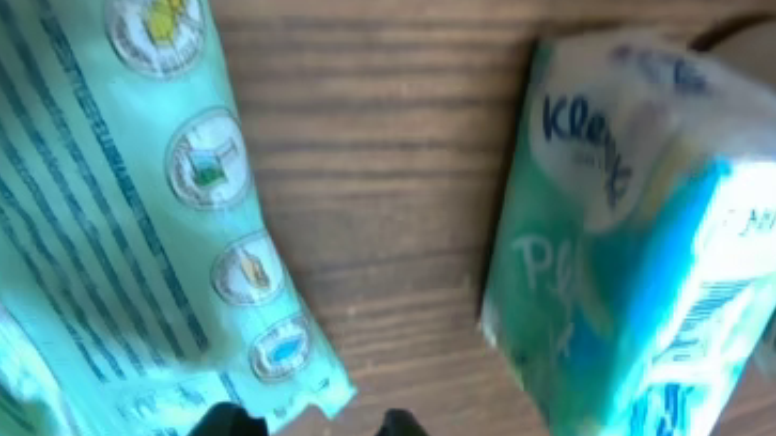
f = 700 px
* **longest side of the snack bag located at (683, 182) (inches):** 2.8
